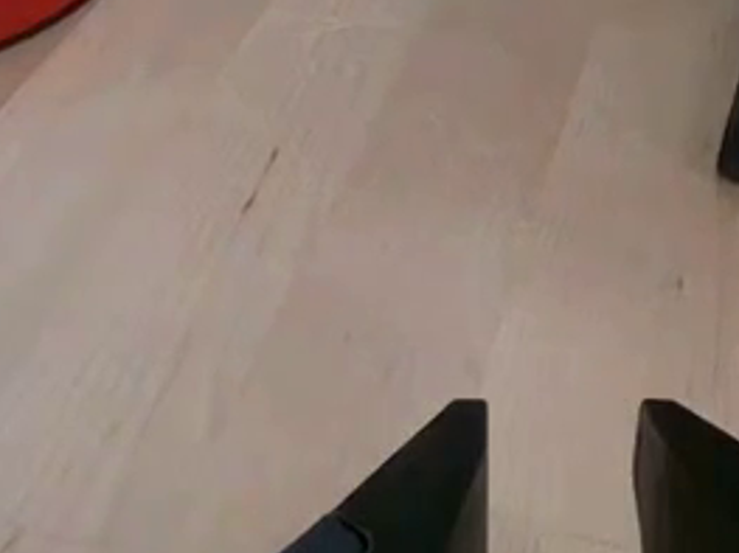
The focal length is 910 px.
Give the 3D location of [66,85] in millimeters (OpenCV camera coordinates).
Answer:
(-78, -50, 244)

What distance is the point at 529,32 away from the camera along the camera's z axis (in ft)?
0.858

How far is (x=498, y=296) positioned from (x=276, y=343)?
4.9cm

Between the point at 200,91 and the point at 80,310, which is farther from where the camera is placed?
the point at 200,91

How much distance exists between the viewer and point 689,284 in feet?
0.658

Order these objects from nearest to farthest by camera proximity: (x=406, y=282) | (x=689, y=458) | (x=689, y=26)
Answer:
(x=689, y=458) < (x=406, y=282) < (x=689, y=26)

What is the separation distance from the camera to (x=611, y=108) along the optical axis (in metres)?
0.240

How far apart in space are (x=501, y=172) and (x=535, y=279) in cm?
3.5

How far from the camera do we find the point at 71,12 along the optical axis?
0.267m

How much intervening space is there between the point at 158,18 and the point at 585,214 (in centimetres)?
13.6

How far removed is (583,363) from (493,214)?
4.6 cm

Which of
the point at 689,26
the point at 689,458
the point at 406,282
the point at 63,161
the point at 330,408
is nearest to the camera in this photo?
the point at 689,458

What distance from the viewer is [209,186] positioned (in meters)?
0.220

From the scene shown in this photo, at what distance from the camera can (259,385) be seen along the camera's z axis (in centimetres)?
18.3

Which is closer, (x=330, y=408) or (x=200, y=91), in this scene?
(x=330, y=408)

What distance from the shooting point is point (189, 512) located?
165 mm

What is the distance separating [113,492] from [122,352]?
32 millimetres

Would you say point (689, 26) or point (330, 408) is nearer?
point (330, 408)

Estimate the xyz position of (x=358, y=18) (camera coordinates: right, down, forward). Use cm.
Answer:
(-0.3, -7.5, 26.7)

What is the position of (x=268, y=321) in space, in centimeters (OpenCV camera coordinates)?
(-2.1, 0.9, 19.3)

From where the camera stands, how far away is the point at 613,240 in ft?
0.687

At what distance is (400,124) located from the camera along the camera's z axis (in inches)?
9.27

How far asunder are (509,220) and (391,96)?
53 mm
